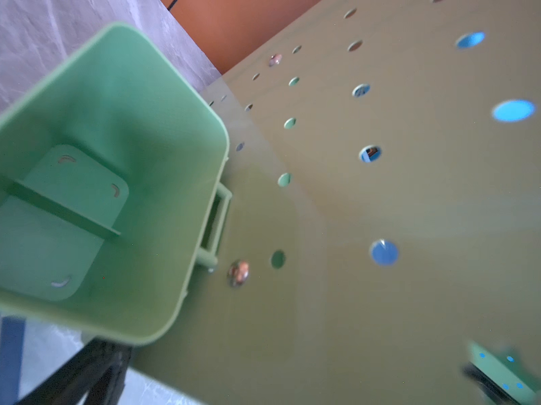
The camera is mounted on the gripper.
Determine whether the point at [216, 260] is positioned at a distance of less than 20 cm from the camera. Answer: Yes.
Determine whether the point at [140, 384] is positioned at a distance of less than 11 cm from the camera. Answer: No.
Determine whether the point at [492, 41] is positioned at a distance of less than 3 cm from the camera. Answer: No.
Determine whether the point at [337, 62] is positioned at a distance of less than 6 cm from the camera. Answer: No.
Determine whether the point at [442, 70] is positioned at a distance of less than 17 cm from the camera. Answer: Yes.
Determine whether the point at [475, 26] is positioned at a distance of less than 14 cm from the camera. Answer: Yes.
